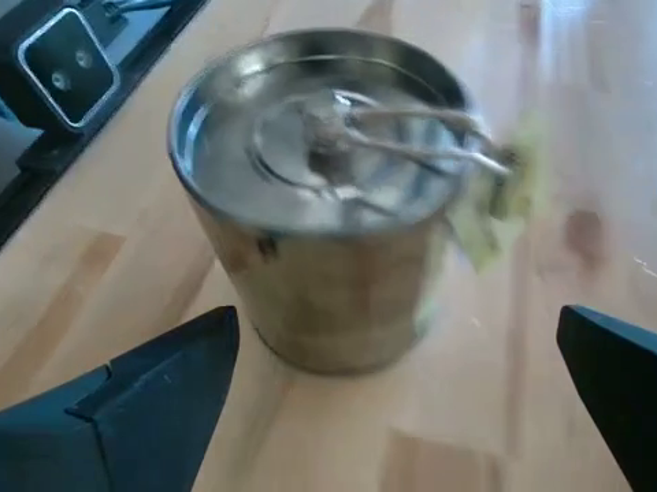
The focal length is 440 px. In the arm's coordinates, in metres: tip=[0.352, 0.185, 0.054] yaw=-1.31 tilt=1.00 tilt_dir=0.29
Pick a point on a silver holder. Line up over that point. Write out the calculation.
Silver holder: at (330, 205)
Spot straight below the gripper: (403, 399)
Error right in the image ≈ -0.017 m
Error up in the image ≈ 0.017 m
Image right, in the arm's axes = (cos(yaw), sin(yaw)) = (cos(-1.31), sin(-1.31)) = (0.258, -0.966)
Image up, in the arm's axes = (-sin(yaw), cos(yaw)) = (0.966, 0.258)
Move = error right × image right + error up × image up = -0.017 × (0.258, -0.966) + 0.017 × (0.966, 0.258) = (0.012, 0.021) m
Target = tip + move = (0.352, 0.185) + (0.012, 0.021) = (0.364, 0.206) m
Length of the move = √(0.012² + 0.021²) = 0.024 m
Lined up already (within 0.02 m)? 0.024 ≥ 0.02, so no
